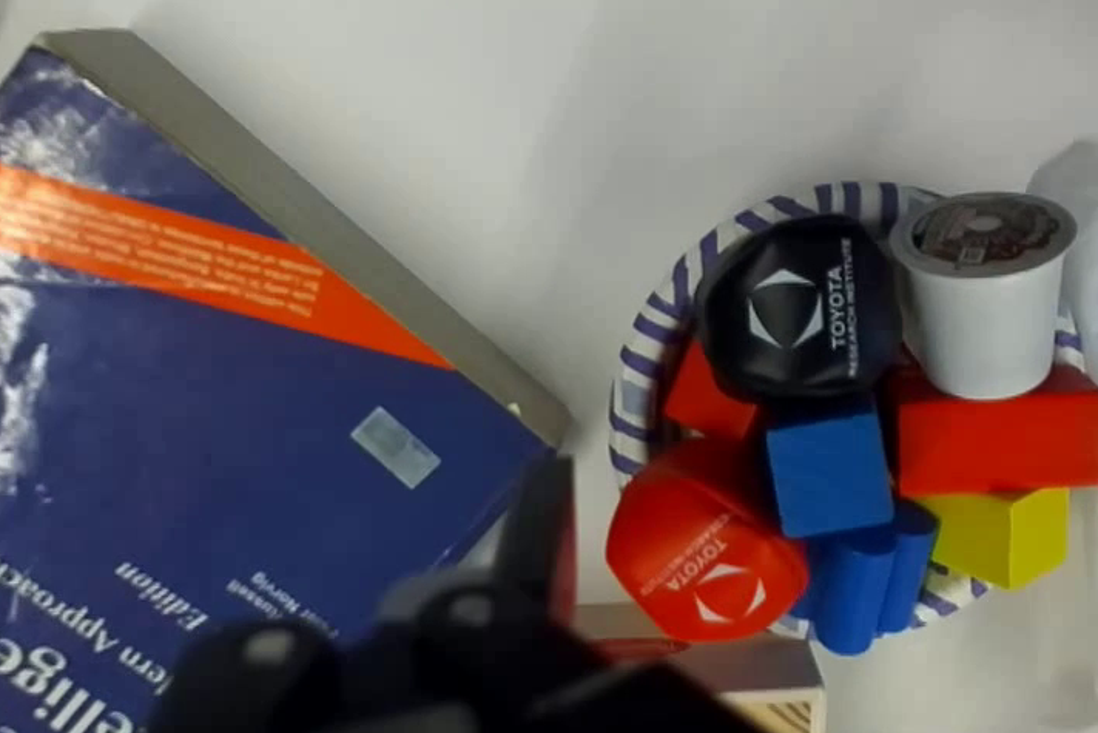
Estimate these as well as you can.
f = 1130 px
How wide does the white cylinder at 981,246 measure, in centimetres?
around 4.2 centimetres

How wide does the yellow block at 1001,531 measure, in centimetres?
around 3.9 centimetres

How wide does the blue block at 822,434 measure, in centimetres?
around 3.1 centimetres

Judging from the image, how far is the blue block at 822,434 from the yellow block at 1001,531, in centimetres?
around 7.3 centimetres

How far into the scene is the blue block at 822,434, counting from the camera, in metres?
around 0.308 metres

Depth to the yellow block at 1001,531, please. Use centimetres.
around 34.0 centimetres

